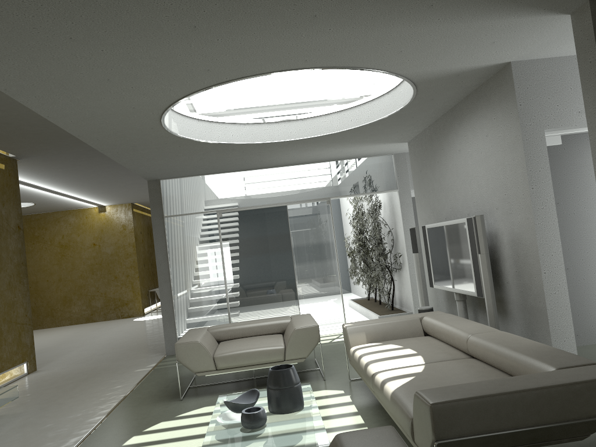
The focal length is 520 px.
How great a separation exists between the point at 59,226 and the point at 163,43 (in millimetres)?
13237

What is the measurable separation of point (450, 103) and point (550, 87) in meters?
1.28

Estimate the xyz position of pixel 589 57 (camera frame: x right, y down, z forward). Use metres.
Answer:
(1.88, -1.07, 3.32)

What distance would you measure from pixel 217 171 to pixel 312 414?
4.98m

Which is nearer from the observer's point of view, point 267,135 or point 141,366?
point 267,135

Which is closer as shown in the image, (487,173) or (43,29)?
(43,29)

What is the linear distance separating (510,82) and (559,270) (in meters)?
1.62

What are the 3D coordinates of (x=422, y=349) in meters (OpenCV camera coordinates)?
(1.01, 1.03, 4.21)

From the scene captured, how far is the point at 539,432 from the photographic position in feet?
8.17

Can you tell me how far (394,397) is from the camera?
3.13 metres

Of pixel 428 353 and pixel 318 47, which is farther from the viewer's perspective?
pixel 428 353

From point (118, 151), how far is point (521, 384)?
4.79 m

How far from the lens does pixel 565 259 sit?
4.41 metres

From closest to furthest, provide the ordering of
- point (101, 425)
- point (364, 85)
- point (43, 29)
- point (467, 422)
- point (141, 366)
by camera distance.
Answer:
point (467, 422), point (43, 29), point (101, 425), point (364, 85), point (141, 366)

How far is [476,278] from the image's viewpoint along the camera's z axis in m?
4.97

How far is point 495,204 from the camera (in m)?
4.90

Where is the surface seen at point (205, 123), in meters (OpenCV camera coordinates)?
(-1.05, -1.13, 5.83)

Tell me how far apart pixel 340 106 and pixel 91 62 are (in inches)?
132

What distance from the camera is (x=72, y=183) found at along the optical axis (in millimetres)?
10725

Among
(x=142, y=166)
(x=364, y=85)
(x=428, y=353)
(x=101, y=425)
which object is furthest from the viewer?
(x=142, y=166)

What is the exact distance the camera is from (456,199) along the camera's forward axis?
19.2 ft

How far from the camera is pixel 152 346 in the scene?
9.01 meters

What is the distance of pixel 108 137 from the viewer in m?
5.14
